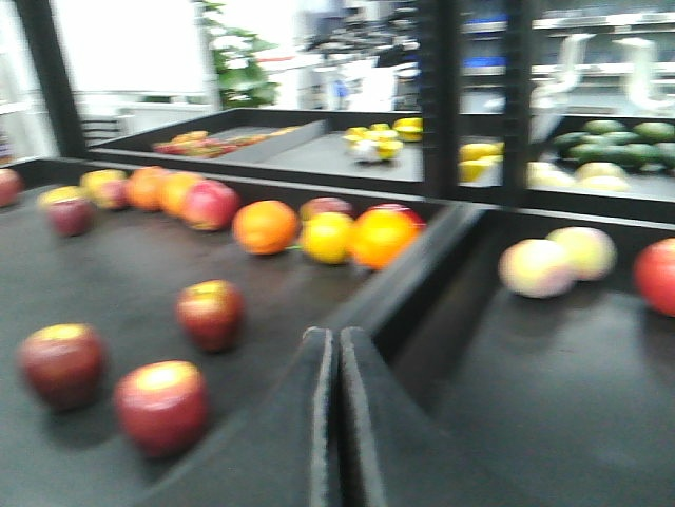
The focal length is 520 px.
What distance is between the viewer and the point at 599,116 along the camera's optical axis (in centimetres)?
140.2

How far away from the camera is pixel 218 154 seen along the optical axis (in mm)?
1549

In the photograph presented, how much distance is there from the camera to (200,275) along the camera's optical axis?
2.685 feet

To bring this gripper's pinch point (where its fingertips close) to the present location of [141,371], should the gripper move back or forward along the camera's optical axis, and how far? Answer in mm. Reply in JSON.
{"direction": "forward", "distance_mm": 344}

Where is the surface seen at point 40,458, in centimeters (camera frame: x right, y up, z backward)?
(-26.3, -19.7, -47.0)

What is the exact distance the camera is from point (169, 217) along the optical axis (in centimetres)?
110.3

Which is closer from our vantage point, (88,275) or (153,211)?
(88,275)

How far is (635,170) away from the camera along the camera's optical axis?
1168 mm

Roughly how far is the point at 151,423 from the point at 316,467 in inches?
15.93

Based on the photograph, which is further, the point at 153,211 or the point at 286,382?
the point at 153,211

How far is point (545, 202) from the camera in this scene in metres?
0.874

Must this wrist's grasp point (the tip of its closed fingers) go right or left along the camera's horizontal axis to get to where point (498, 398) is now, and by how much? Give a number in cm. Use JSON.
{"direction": "right", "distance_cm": 16.1}

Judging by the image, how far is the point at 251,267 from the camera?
834 mm

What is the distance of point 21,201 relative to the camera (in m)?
1.265

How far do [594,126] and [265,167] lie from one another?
87.5 centimetres

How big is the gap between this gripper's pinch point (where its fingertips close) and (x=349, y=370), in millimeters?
24

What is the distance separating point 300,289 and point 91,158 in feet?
3.154

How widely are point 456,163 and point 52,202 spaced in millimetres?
760

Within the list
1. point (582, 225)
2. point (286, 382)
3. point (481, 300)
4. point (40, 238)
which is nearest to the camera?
point (286, 382)

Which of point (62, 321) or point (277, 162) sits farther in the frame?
point (277, 162)

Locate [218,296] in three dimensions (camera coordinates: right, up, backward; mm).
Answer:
(-130, -65, -585)

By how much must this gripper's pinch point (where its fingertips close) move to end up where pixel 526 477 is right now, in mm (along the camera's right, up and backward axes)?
(156, -164, -307)

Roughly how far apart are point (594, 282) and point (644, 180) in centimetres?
51.4

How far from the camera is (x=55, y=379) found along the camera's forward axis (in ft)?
1.609

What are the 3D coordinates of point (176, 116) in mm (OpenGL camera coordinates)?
(-635, 489, -2098)

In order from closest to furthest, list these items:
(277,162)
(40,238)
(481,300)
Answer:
1. (481,300)
2. (40,238)
3. (277,162)

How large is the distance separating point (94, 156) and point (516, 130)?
1.129 meters
